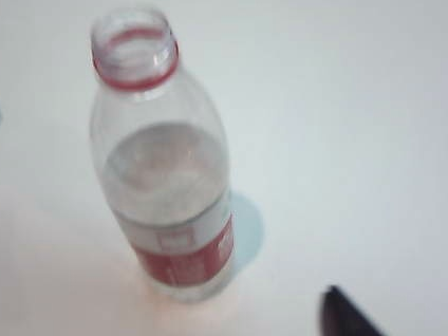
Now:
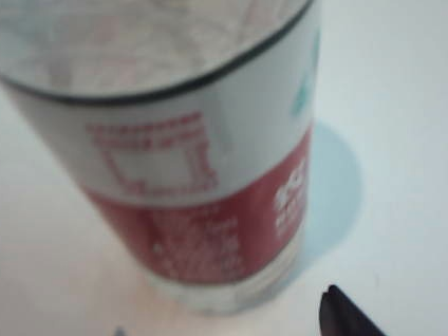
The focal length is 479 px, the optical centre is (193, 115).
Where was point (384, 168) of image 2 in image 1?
[272, 216]
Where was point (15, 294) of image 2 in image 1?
[79, 305]
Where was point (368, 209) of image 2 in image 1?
[265, 239]
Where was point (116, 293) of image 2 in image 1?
[137, 298]
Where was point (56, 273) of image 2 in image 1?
[101, 291]
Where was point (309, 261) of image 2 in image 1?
[236, 270]
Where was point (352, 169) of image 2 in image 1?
[256, 218]
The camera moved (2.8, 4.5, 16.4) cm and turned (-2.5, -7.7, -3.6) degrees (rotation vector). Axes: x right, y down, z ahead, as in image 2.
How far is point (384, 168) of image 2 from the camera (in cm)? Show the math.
Same point in image 1: (272, 216)
Lens distortion: small
Corrected for the turn = (272, 216) rotated by (2.5, 7.7, 3.6) degrees = (333, 204)
Shift in x = 333 − 384 = -51 px
Pixels from centre = 333 − 193 = 140 px
Depth = (focal length × move right − pixels from centre × move ahead) ÷ shift = (479 × 2.8 − 140 × 16.4) ÷ (-51) = (1341.2 − 2296) ÷ (-51) = -954.8 ÷ (-51) = 18.7 cm
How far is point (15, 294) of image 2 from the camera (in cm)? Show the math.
Same point in image 1: (79, 305)
Lens distortion: small
Corrected for the turn = (79, 305) rotated by (2.5, 7.7, 3.6) degrees = (136, 272)
Shift in x = 136 − 15 = 121 px
Pixels from centre = 136 − 193 = -57 px
Depth = (focal length × move right − pixels from centre × move ahead) ÷ shift = (479 × 2.8 − (-57) × 16.4) ÷ 121 = (1341.2 − (-934.8)) ÷ 121 = 2276 ÷ 121 = 18.8 cm
